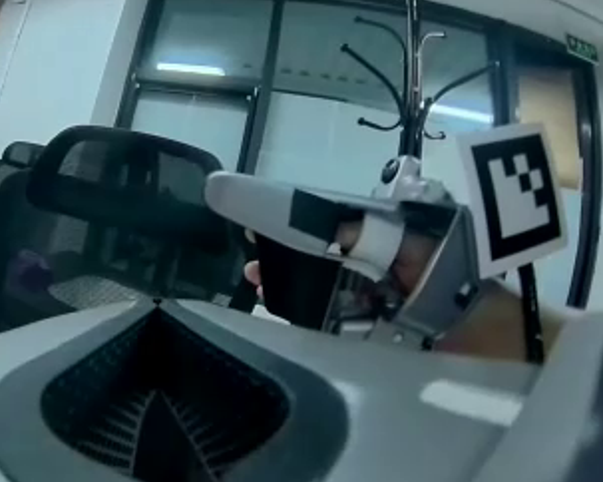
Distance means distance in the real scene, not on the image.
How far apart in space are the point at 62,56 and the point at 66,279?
189.3 cm

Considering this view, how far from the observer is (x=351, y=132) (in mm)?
1848

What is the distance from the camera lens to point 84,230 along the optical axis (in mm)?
413

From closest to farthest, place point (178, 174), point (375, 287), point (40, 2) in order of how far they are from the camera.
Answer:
point (375, 287) < point (178, 174) < point (40, 2)

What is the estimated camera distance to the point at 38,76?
125.8 centimetres

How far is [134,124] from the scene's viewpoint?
5.489ft

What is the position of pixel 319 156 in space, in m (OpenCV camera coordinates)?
(0.123, -0.493, 1.838)

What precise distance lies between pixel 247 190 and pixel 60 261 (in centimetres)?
44.5

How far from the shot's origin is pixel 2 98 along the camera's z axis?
123.1cm

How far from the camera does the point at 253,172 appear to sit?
177.2cm

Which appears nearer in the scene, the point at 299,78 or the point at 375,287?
the point at 375,287

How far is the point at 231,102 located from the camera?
173.0 centimetres

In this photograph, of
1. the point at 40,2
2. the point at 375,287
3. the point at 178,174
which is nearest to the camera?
the point at 375,287

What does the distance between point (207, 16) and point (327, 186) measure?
4.788ft

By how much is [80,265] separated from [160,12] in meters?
2.202

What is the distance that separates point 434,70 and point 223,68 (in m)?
1.438

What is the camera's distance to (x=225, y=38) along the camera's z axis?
1740 mm

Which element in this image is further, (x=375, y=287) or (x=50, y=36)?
(x=50, y=36)

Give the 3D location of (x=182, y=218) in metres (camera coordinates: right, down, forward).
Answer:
(-0.183, -0.031, 0.452)

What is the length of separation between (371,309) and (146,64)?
2.199 metres

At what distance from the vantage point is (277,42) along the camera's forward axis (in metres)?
1.740

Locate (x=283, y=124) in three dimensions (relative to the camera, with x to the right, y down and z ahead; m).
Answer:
(-0.077, -0.698, 1.794)

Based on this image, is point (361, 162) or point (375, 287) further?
point (361, 162)
